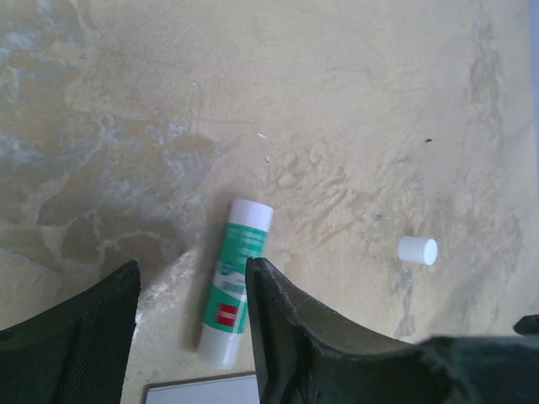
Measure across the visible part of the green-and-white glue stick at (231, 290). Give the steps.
Physical size ≈ 8.0 cm
Edges: (213, 365), (253, 201)
Size in the image = sqrt((253 - 213)^2 + (365 - 201)^2) = 169 px
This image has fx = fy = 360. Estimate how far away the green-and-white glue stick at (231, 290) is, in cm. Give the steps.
Depth = focal length * physical size / size in the image = 360 * 8.0 / 169 = 17.0 cm
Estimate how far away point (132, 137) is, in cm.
14.9
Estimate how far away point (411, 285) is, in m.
0.29
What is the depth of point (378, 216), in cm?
25.8
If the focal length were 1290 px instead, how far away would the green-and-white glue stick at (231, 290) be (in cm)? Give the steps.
Depth = focal length * physical size / size in the image = 1290 * 8.0 / 169 = 61.1 cm
